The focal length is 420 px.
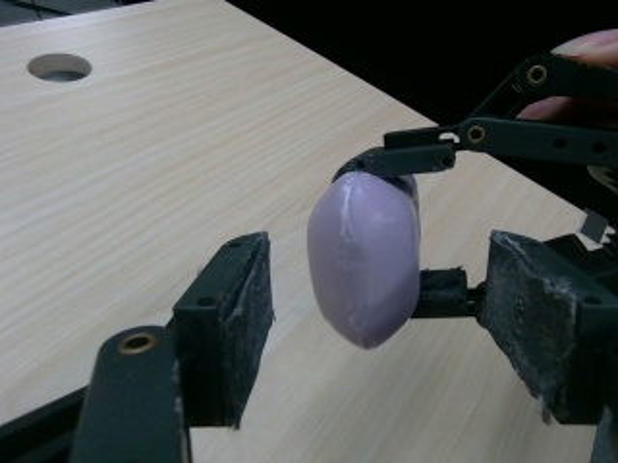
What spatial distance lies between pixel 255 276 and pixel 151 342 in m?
0.026

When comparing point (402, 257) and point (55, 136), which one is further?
point (55, 136)

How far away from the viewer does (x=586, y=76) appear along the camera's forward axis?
0.107 metres

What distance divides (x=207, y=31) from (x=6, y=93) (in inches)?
9.00

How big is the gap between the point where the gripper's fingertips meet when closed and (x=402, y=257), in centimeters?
0.8

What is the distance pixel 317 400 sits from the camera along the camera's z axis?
239 mm

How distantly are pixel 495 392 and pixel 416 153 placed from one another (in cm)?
20.0

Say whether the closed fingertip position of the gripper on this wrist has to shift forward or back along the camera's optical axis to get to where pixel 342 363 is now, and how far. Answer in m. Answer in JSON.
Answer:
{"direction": "forward", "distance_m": 0.144}

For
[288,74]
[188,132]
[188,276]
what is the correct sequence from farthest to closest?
1. [288,74]
2. [188,132]
3. [188,276]

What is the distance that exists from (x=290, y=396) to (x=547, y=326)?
7.46 inches

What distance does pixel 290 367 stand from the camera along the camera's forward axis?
9.83 inches

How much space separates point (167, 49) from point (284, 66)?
12.7cm

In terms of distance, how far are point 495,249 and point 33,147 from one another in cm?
35.3

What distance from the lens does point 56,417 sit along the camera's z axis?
65 mm

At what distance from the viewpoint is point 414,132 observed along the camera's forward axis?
0.443 feet

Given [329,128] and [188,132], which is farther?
[329,128]

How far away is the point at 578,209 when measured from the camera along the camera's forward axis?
0.405 metres

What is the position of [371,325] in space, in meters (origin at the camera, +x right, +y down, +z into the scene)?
(0.018, 0.026, 0.115)

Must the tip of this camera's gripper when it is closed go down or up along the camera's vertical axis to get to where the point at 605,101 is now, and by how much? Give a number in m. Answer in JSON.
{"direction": "up", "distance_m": 0.046}

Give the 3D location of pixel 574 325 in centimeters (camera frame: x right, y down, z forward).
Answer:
(4.4, 1.5, 6.5)

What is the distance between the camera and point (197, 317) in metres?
0.070

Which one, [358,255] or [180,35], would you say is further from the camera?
[180,35]

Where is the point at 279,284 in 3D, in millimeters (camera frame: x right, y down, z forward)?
(-20, 36, 288)

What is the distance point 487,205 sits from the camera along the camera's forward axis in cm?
38.5

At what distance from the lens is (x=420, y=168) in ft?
0.426

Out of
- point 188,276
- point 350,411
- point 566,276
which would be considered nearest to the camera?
point 566,276

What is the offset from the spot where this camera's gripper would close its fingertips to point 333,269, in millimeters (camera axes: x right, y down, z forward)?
(-13, 3, 1)
